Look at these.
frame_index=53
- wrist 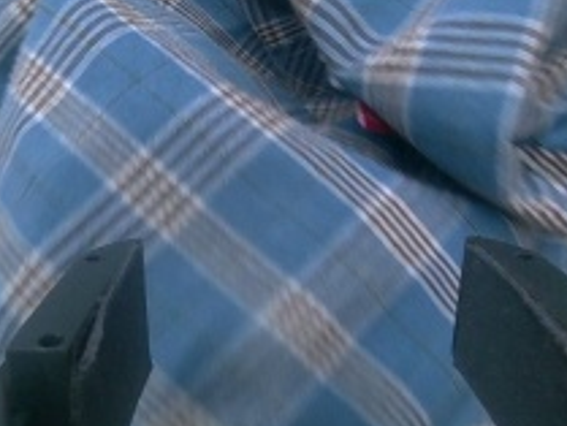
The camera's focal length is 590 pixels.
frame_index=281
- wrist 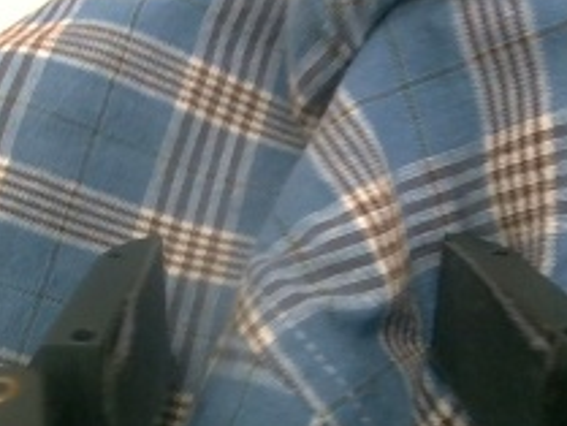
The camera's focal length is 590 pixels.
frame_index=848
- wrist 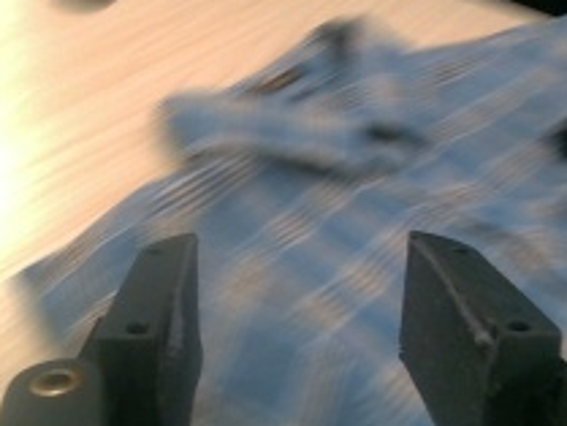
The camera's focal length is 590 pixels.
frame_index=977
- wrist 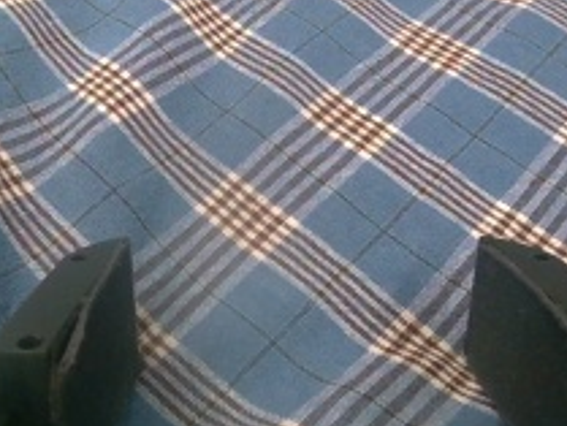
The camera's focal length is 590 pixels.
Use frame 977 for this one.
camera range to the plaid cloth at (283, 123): 14.9 cm
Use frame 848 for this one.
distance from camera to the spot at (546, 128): 39.9 cm
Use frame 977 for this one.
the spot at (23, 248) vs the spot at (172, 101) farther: the spot at (172, 101)
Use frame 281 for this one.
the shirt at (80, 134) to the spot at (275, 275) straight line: 4.2 cm
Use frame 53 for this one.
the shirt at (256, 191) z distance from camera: 15.1 cm
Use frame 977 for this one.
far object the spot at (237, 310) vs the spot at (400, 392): the spot at (237, 310)
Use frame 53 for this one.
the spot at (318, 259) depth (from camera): 15.1 cm
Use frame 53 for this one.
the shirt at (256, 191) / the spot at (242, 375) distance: 4.6 cm
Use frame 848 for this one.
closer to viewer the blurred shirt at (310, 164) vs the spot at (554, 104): the blurred shirt at (310, 164)
